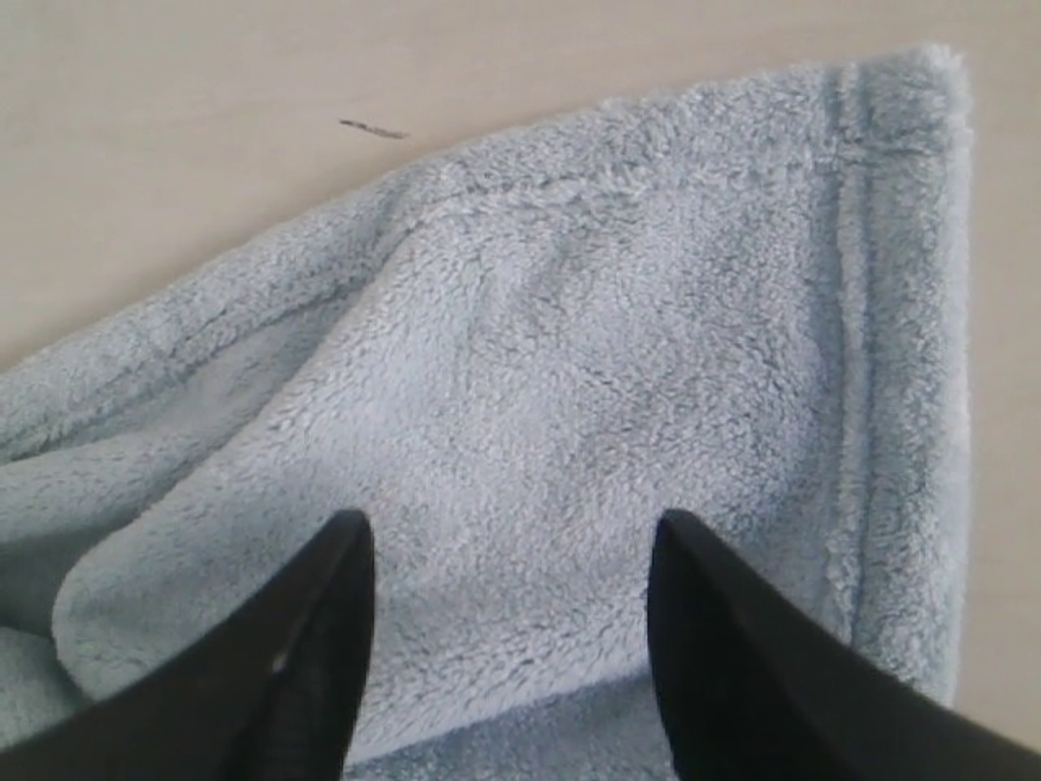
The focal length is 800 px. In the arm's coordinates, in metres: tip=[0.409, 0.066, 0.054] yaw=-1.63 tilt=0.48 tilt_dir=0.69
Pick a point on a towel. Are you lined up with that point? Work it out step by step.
Towel: at (605, 316)
Where the gripper would land: (595, 505)
Offset right in the image: about 0.001 m
Offset up in the image: about 0.040 m
Image right, in the arm's axes = (cos(yaw), sin(yaw)) = (cos(-1.63), sin(-1.63)) = (-0.059, -0.998)
Image up, in the arm's axes = (-sin(yaw), cos(yaw)) = (0.998, -0.059)
Move = offset right * image right + offset up * image up = 0.001 * (-0.059, -0.998) + 0.040 * (0.998, -0.059) = (0.040, -0.003) m
Goal = tip + move = (0.409, 0.066) + (0.040, -0.003) = (0.449, 0.063) m
Length of the move = sqrt(0.040^2 + (-0.003)^2) = 0.040 m
Lined up (within 0.02 m)? 0.040 >= 0.02, so no
